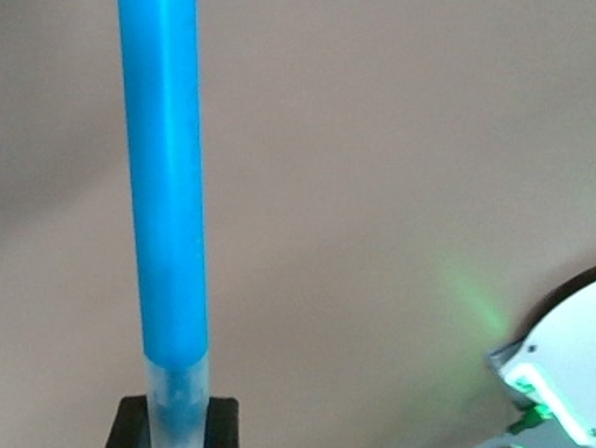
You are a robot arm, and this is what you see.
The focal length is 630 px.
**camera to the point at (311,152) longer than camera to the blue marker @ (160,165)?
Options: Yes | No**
Yes

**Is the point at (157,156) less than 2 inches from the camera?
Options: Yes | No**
No

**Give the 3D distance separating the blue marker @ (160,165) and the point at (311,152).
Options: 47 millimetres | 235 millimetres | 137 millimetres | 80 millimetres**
235 millimetres

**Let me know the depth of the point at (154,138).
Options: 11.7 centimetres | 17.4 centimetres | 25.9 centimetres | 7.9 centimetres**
11.7 centimetres

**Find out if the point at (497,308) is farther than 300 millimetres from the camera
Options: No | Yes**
Yes

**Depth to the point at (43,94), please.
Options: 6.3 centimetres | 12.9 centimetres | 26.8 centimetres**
26.8 centimetres

